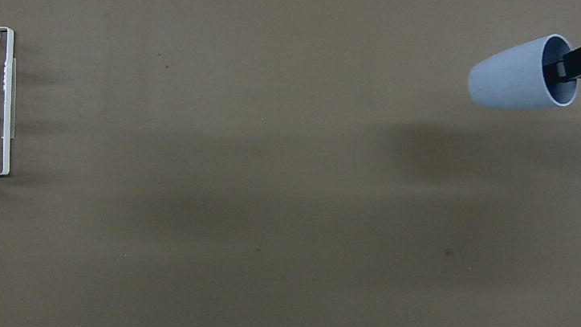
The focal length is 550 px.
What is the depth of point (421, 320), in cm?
83.0
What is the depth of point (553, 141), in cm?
85.1
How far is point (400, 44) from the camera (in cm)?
86.8
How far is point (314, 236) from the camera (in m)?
0.841
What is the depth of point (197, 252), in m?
0.838
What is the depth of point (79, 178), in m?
0.839
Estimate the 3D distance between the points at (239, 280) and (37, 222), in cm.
32.2
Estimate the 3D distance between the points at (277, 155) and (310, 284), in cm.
20.3
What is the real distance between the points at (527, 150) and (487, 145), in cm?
6.3
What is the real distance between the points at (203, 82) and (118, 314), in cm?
37.1
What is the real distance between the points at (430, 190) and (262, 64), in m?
0.328
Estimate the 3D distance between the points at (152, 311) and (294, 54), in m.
0.446
